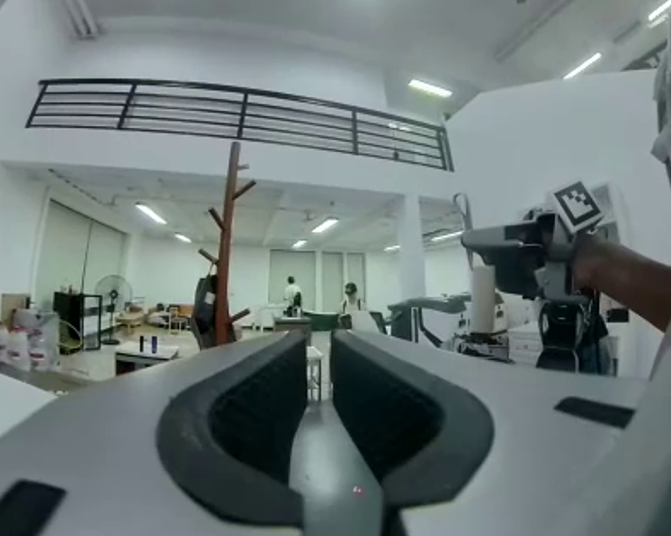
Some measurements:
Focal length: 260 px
Compared with the spot at (x=250, y=108), is the spot at (x=540, y=130) farther from the camera? Return a boolean. Answer: False
From the camera, how far is the spot at (x=456, y=89)? Answer: 4.55 m
Checking: how far is the spot at (x=381, y=279) from my camera right now? Answer: 7.91 m
Tell me the distance from the viewpoint to the spot at (x=432, y=149). Answer: 3.63 m
Which has the lower depth value, the spot at (x=412, y=255) or the spot at (x=311, y=308)? Answer: The spot at (x=412, y=255)
The spot at (x=311, y=308) from the spot at (x=540, y=130), distance? Answer: 6.88 m
